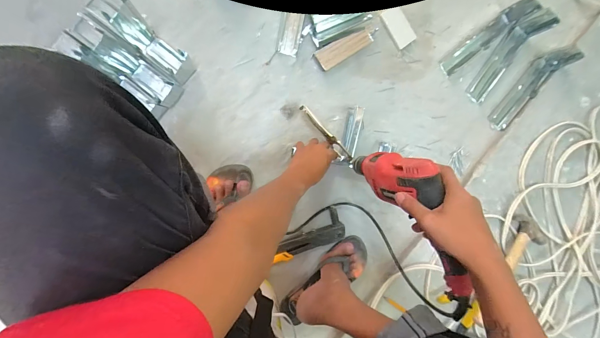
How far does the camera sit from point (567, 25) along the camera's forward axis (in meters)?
0.737

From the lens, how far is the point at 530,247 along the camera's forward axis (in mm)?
752

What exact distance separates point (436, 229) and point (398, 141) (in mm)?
402

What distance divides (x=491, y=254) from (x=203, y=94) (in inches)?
22.95

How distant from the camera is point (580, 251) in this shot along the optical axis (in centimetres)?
75.5

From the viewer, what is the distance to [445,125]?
71.9 centimetres

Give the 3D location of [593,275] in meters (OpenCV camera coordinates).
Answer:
(0.824, 0.298, 0.769)

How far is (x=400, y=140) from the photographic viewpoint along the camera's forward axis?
0.706 metres

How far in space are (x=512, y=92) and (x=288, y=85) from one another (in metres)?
0.602

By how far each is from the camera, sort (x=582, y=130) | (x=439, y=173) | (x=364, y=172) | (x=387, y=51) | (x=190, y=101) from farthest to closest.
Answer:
(x=582, y=130) → (x=387, y=51) → (x=190, y=101) → (x=364, y=172) → (x=439, y=173)

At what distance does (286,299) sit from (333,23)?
2.144 ft

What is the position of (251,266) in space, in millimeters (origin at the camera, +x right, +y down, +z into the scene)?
(-45, 88, 249)

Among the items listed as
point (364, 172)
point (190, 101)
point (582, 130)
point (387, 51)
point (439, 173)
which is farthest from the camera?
point (582, 130)

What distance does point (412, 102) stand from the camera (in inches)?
27.51

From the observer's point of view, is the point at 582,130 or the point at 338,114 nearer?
the point at 338,114

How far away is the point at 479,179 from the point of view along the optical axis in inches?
27.83

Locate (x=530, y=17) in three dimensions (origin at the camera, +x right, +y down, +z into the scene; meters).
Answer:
(0.572, -0.377, 0.675)

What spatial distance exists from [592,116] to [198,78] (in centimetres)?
103.2

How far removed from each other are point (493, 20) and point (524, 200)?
48.3 centimetres

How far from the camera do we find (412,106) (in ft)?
2.297

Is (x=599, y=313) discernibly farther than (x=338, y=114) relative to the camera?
Yes

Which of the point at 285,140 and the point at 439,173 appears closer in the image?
the point at 439,173

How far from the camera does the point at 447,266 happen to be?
39.2 centimetres
